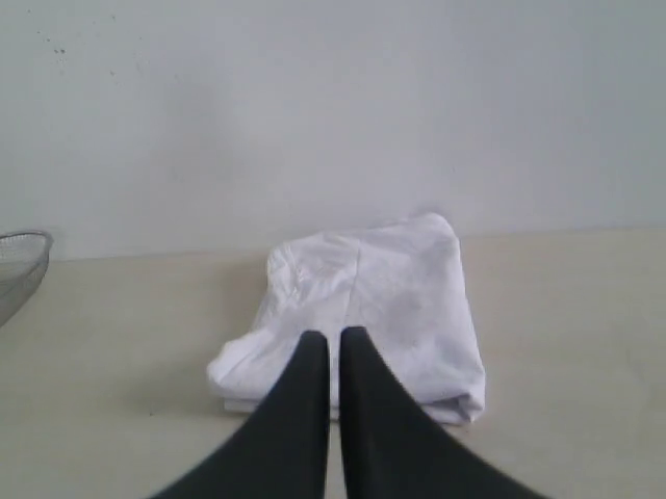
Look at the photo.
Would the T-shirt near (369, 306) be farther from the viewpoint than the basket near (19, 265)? no
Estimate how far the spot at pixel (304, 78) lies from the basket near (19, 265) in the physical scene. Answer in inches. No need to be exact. 21 inches
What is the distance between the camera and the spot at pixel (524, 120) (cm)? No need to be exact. 58 centimetres
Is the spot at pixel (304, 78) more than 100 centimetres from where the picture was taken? no
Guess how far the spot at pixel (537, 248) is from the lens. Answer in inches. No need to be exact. 24 inches
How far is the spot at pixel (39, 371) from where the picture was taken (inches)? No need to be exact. 22 inches
